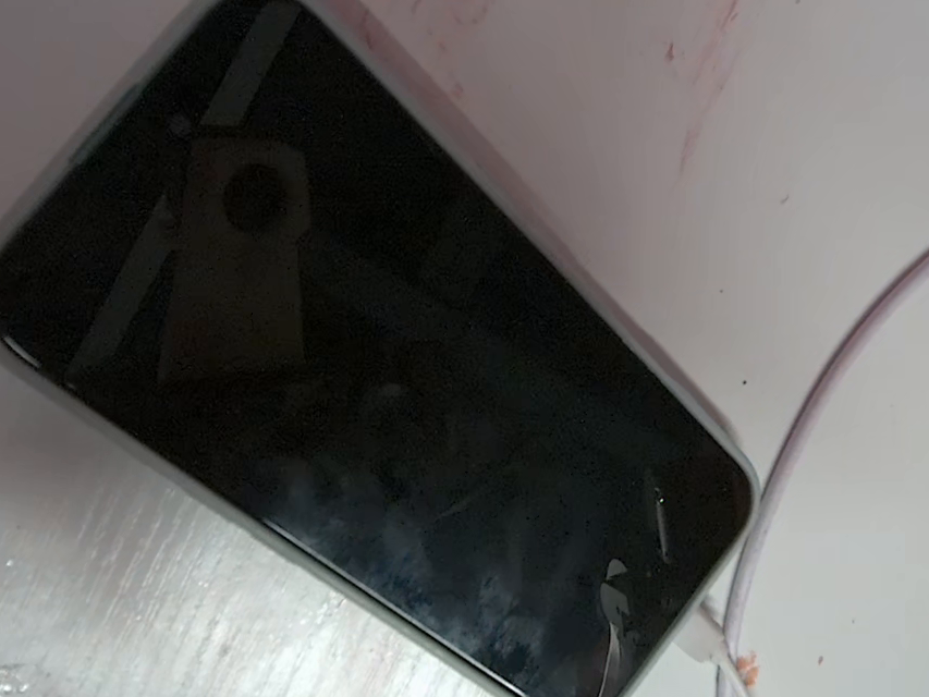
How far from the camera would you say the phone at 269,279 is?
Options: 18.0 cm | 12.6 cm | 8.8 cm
12.6 cm
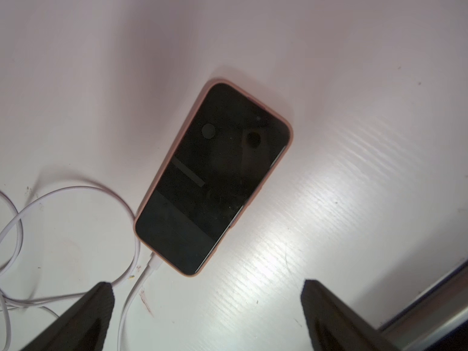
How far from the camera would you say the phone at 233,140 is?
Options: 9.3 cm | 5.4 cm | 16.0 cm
16.0 cm
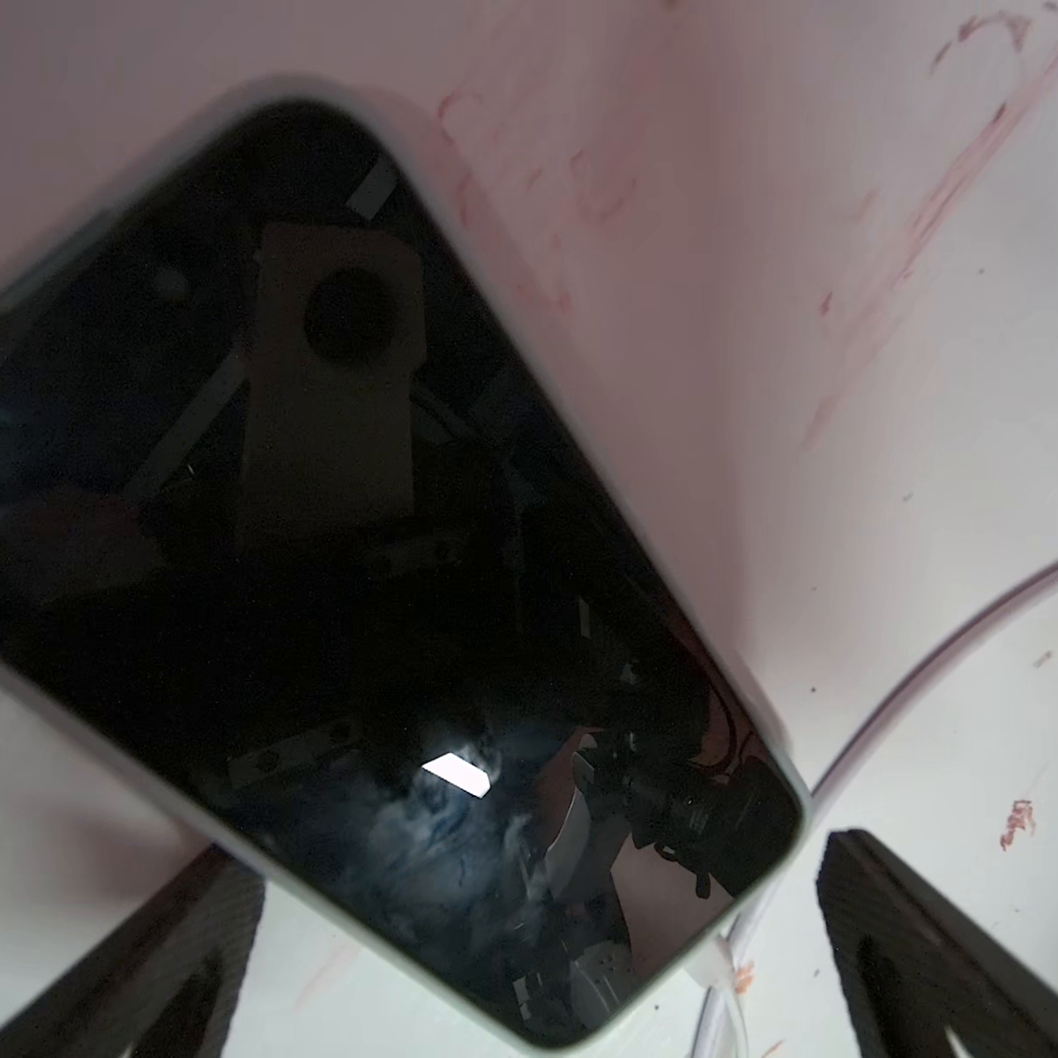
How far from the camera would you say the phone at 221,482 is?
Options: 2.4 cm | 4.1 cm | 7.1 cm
7.1 cm
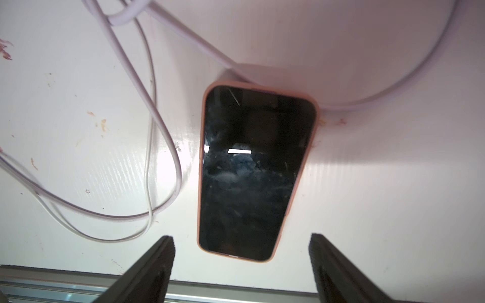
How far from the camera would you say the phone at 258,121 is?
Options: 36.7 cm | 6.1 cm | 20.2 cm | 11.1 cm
11.1 cm
